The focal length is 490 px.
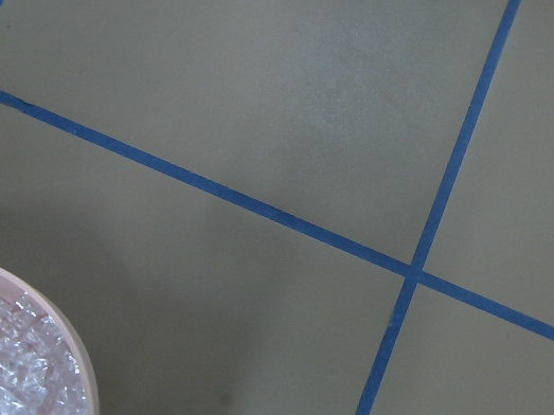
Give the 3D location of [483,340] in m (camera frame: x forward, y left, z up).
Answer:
(0.376, -0.156, -0.101)

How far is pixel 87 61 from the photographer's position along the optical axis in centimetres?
39.7

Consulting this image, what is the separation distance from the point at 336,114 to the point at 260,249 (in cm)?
12.7

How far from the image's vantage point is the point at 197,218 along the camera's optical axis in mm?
379

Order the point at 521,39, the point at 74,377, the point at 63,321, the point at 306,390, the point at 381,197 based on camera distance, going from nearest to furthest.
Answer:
the point at 63,321 < the point at 74,377 < the point at 306,390 < the point at 381,197 < the point at 521,39

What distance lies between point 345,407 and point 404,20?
31.8 centimetres

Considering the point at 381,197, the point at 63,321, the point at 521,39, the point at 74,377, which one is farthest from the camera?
the point at 521,39

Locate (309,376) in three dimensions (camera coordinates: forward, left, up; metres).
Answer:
(0.362, -0.024, -0.124)

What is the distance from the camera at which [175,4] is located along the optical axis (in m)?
0.412

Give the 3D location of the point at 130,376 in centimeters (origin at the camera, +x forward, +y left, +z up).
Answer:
(35.3, 10.6, -12.3)

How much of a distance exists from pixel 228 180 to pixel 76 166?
119mm

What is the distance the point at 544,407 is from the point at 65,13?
0.490m

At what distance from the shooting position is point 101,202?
14.80 inches

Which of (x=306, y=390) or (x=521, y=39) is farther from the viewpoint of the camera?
(x=521, y=39)

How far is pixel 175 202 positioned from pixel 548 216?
11.68 inches

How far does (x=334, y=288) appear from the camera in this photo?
375mm

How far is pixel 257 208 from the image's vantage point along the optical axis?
1.257ft

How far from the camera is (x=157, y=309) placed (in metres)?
0.364

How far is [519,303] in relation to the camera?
0.383 m

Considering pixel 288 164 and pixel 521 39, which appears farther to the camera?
pixel 521 39

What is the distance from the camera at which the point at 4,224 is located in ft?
1.207

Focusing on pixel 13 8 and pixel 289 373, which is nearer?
pixel 289 373

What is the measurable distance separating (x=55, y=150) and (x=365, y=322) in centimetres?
27.5
